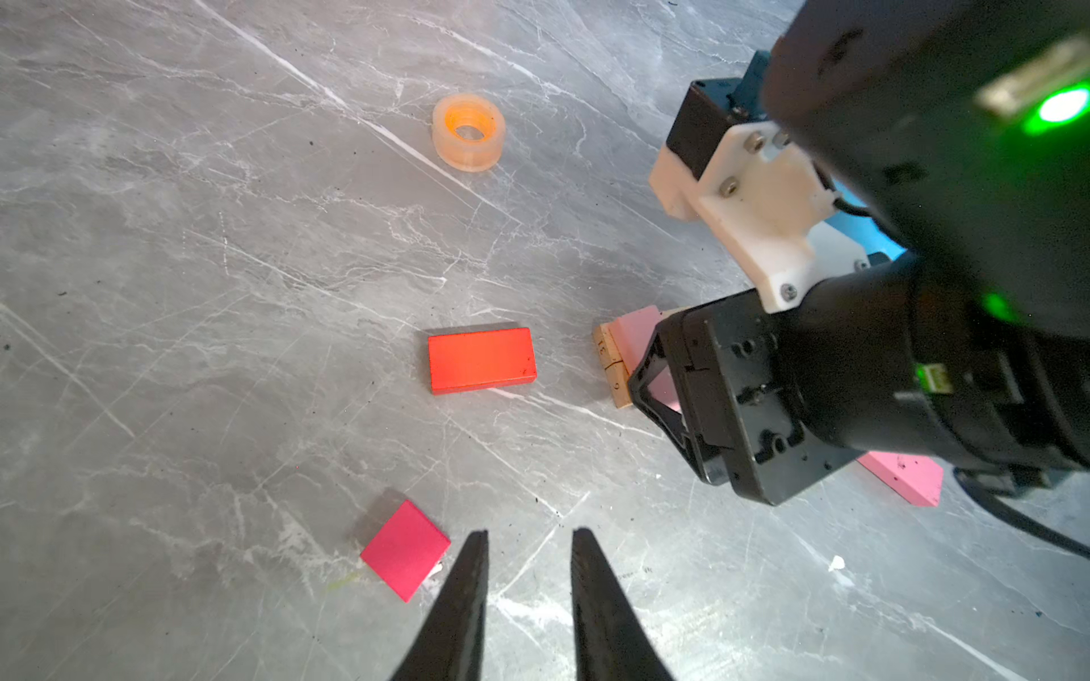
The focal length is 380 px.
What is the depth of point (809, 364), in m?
0.13
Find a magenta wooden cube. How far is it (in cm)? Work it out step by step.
Location: (403, 548)
Endpoints: (381, 529), (431, 572)
Apparent size = sqrt((431 - 381)^2 + (572 - 529)^2) = 66 px
Real size: about 3.1 cm
Distance from the camera = focal length * real size / apparent size = 380 * 3.1 / 66 = 17.8 cm
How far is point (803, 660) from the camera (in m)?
0.22
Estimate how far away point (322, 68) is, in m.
0.28
